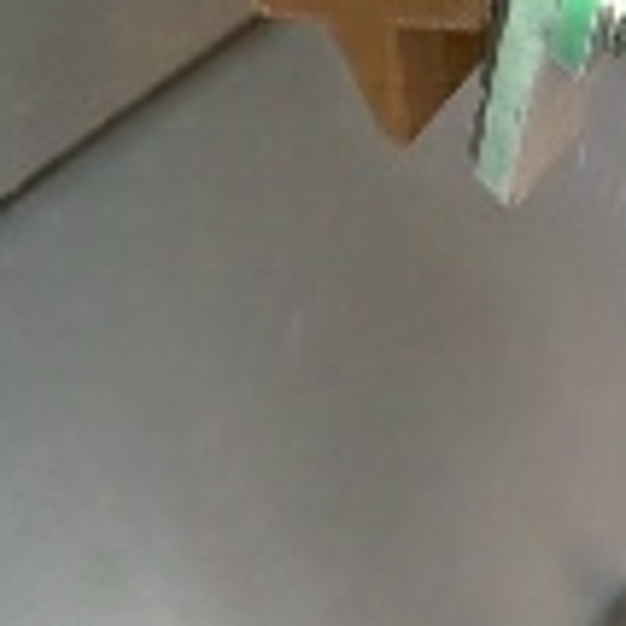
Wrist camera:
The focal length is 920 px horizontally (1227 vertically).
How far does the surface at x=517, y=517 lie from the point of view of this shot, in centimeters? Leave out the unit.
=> 29.6
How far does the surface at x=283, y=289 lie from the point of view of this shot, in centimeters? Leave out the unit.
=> 32.1
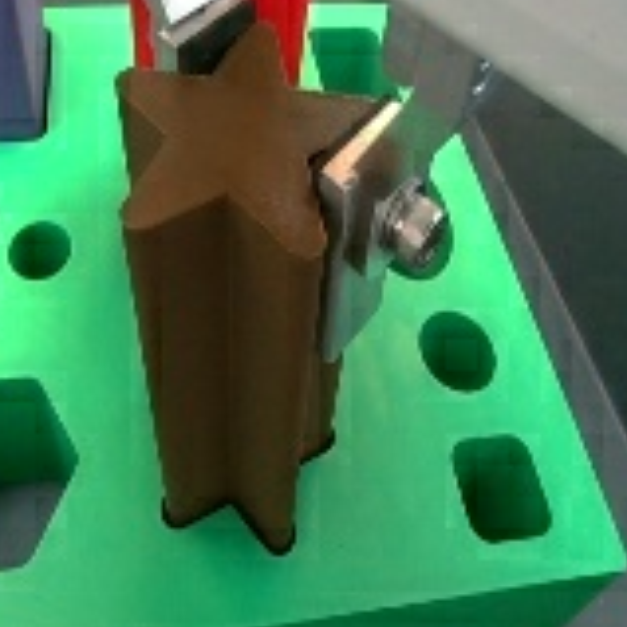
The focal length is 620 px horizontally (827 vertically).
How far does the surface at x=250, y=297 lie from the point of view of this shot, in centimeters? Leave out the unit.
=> 12.5
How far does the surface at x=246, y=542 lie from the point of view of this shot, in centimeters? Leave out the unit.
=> 17.1
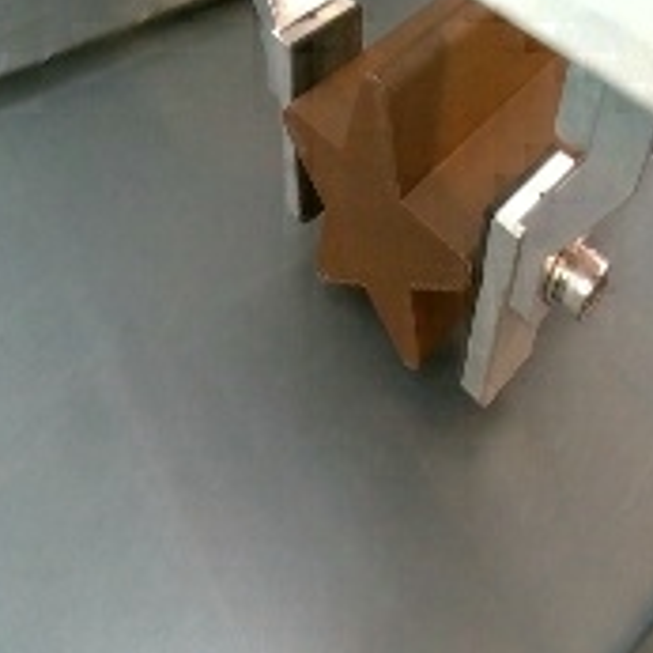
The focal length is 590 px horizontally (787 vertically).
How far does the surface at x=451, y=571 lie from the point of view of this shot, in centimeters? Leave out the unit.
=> 12.3
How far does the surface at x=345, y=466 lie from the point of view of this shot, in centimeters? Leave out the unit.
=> 13.6
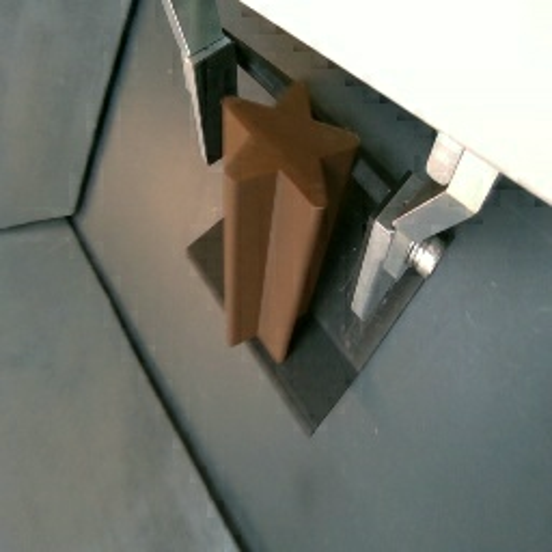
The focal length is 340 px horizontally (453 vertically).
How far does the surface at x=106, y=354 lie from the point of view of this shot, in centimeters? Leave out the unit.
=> 31.3
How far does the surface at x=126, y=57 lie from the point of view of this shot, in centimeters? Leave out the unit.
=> 30.3
